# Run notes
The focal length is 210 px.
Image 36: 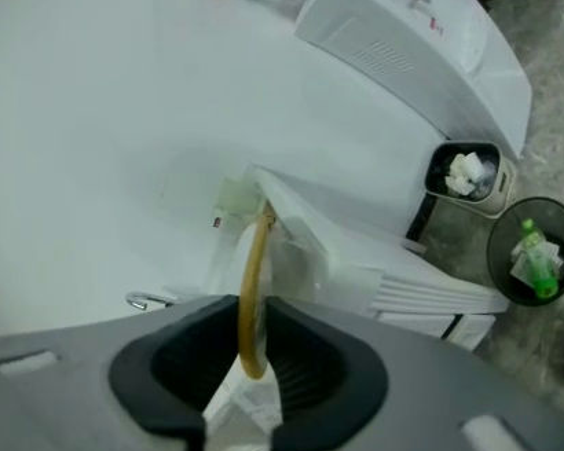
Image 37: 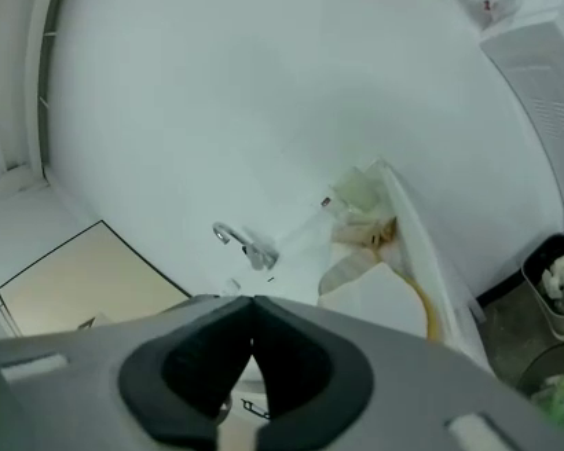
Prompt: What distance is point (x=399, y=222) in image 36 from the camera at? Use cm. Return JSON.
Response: {"answer_cm": 78.6}

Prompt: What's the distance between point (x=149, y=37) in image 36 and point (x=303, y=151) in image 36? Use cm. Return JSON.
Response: {"answer_cm": 55.9}

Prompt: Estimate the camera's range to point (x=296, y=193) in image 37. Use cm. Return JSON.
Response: {"answer_cm": 65.3}

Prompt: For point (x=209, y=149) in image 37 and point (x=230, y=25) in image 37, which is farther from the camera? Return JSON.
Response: {"answer": "point (x=209, y=149) in image 37"}

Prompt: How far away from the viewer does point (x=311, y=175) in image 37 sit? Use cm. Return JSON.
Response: {"answer_cm": 60.8}

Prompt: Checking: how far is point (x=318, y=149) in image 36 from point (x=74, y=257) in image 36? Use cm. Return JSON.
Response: {"answer_cm": 92.0}

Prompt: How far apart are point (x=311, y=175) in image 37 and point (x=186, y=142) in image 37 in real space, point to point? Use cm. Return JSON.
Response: {"answer_cm": 46.4}

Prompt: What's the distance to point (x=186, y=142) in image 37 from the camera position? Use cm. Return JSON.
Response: {"answer_cm": 65.9}

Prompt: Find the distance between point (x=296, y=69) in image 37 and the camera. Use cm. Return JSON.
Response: {"answer_cm": 45.1}

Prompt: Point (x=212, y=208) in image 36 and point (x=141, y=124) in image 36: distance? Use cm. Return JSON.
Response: {"answer_cm": 32.1}

